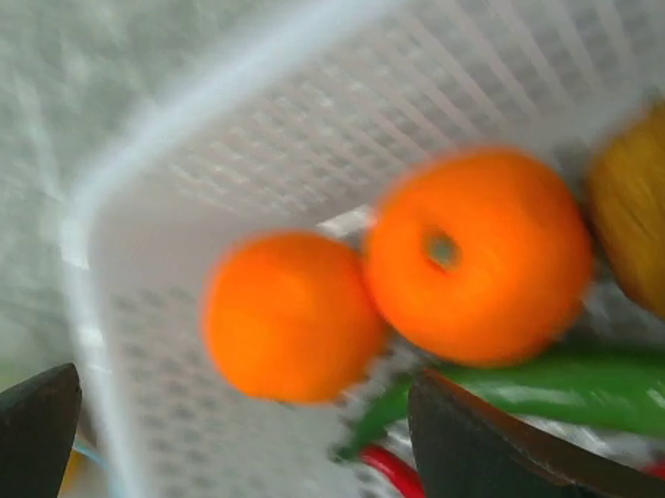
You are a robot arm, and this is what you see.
- How far apart are the jaw tips and the brownish fruit at x=652, y=178, in inches? Leave out the unit.
= 5.1
